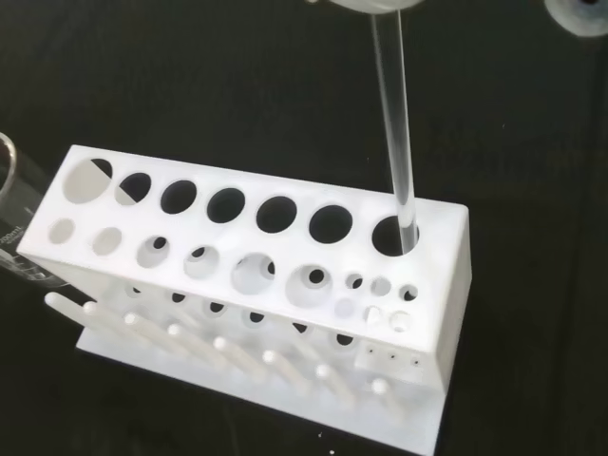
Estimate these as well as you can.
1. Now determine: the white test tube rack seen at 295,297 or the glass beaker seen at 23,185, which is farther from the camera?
The glass beaker
